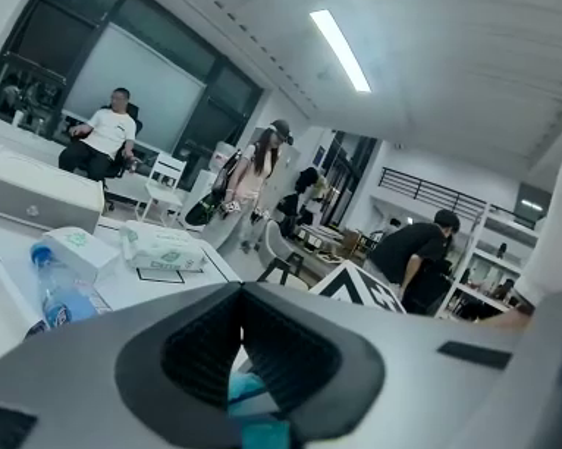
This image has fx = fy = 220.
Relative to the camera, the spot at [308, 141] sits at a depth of 178.1 in.
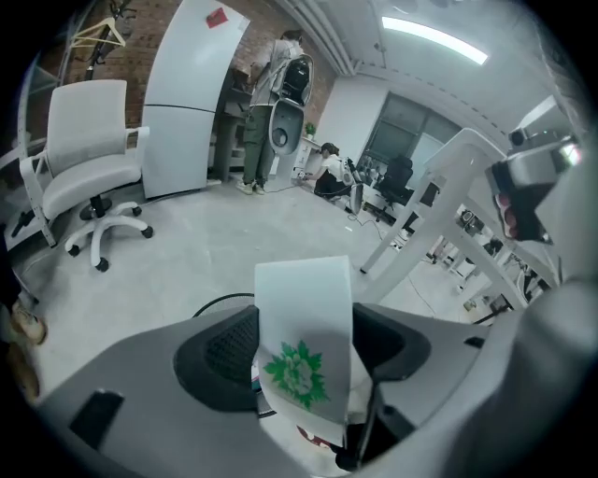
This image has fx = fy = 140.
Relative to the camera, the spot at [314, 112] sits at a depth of 89.4 in.
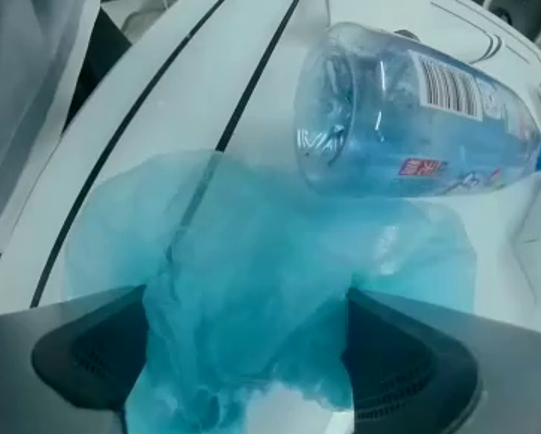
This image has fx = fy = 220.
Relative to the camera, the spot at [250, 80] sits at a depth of 5.9 in.
